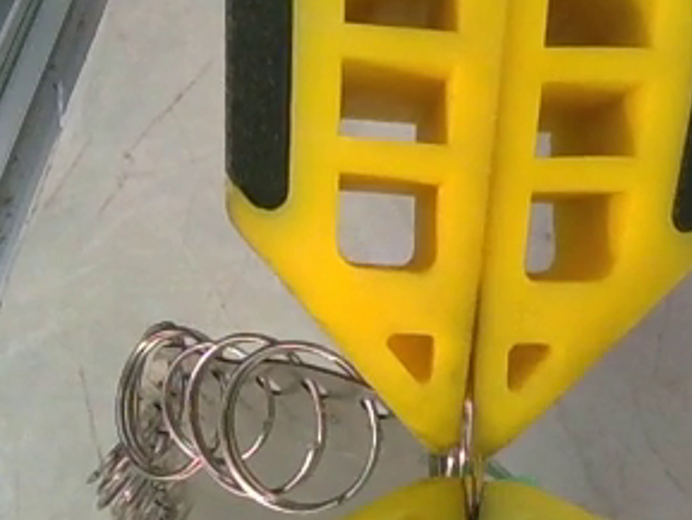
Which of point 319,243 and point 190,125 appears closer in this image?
point 319,243

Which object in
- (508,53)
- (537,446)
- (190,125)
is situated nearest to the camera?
(508,53)

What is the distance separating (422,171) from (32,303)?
226mm

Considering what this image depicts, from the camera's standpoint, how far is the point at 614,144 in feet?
0.305

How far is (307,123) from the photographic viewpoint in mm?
88

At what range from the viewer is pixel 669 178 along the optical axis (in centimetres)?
9.1

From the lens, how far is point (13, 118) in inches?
12.68

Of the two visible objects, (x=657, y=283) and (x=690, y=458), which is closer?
(x=657, y=283)

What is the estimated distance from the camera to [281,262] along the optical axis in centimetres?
9.3

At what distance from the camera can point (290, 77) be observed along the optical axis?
0.087 m

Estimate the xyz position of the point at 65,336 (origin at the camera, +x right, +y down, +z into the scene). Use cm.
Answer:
(-8.1, 2.2, 29.0)

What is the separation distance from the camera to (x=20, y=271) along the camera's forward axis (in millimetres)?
296

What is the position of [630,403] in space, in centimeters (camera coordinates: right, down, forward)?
(9.9, 5.0, 32.3)

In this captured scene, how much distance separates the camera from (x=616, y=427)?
1.041ft

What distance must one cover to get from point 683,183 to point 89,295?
0.234 m

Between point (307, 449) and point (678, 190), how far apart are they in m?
0.233

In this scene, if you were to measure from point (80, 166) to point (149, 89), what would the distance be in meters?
0.039

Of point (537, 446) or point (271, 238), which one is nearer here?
point (271, 238)

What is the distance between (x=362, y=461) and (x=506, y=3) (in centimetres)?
24.9

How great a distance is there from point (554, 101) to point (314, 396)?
0.742 feet

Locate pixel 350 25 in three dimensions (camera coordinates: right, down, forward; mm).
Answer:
(1, -21, 85)

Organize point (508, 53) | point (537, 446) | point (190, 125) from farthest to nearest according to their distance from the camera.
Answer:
1. point (190, 125)
2. point (537, 446)
3. point (508, 53)

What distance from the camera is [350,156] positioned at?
0.090 metres
